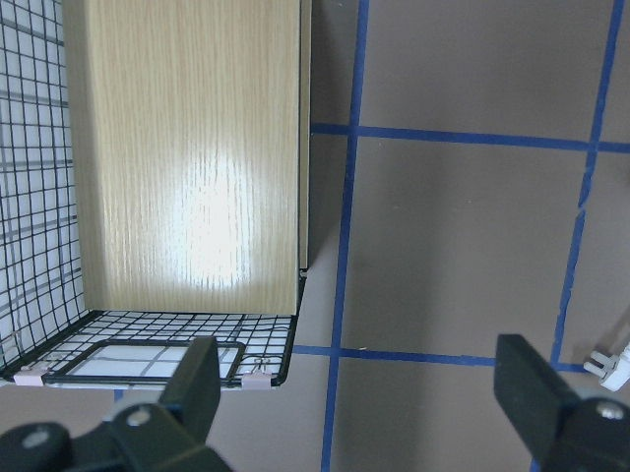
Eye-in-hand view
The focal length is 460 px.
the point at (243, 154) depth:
17 inches
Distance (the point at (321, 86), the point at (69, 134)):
10 inches
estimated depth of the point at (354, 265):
19 inches
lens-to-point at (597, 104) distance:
18 inches
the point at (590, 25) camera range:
18 inches
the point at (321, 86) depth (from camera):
18 inches
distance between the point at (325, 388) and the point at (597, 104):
16 inches
